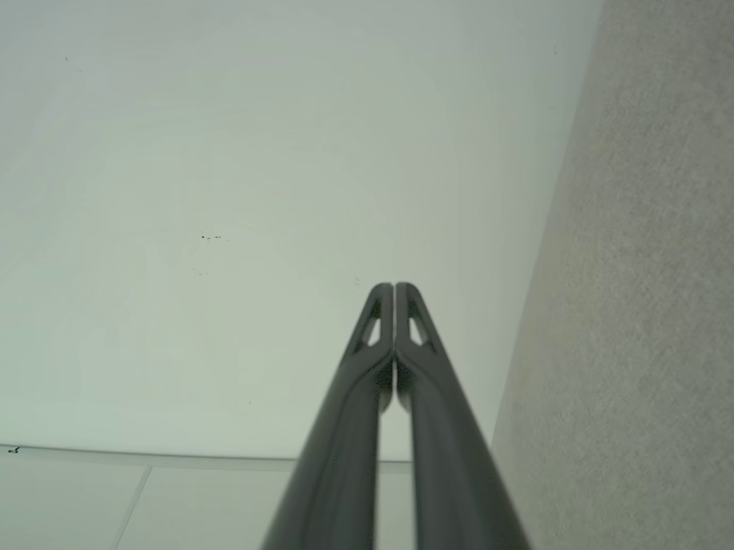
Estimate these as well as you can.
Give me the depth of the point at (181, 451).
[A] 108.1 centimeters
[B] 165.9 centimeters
A
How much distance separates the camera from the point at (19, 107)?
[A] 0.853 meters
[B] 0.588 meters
B
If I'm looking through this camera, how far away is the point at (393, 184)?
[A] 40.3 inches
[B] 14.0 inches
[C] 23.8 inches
C
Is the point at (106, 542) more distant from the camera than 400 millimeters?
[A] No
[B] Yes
B
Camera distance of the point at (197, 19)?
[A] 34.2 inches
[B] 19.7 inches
B
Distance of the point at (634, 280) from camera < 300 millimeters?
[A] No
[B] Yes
B
